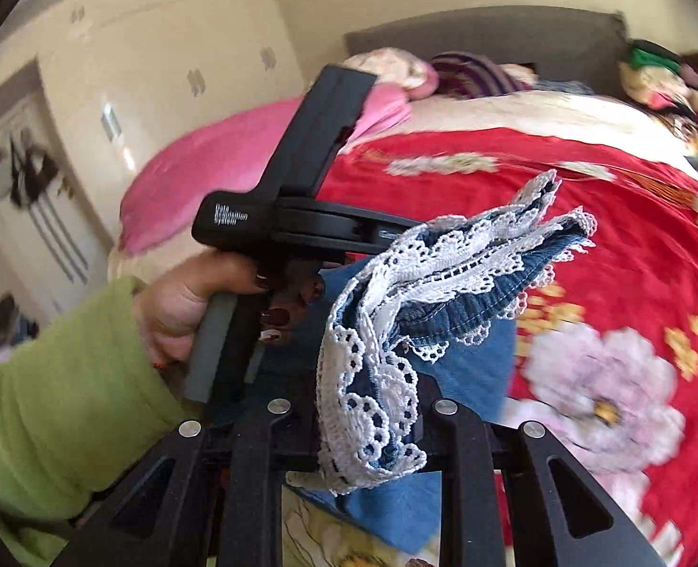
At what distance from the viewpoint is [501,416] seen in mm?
157

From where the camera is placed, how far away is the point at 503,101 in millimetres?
955

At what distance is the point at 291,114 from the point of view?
801 mm

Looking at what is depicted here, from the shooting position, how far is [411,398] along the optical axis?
0.252ft

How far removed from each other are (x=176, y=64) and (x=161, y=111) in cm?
44.2

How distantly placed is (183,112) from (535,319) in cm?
258.3

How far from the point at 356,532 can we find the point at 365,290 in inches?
6.22

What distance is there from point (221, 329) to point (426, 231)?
0.122m

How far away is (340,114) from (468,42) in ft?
6.914

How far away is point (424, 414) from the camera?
7.8cm

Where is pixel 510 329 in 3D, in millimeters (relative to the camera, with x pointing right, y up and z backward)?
(119, -34, -192)

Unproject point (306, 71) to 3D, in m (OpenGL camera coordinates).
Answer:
(-0.456, 2.174, -2.417)

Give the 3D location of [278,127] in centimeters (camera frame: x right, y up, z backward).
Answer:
(-21.5, 46.8, -77.3)

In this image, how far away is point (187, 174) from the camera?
693 mm

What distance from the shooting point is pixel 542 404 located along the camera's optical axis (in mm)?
151

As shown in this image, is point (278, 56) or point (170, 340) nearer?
point (170, 340)

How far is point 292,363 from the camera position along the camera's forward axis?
0.690ft

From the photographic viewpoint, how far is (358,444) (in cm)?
6.5

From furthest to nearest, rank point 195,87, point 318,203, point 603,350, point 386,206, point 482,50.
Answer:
point 195,87, point 482,50, point 386,206, point 603,350, point 318,203

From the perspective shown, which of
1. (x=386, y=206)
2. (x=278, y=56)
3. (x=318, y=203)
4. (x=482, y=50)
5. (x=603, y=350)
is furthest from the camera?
(x=278, y=56)

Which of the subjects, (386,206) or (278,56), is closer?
(386,206)

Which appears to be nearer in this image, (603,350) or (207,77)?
(603,350)

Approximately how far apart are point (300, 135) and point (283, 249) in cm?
5.3
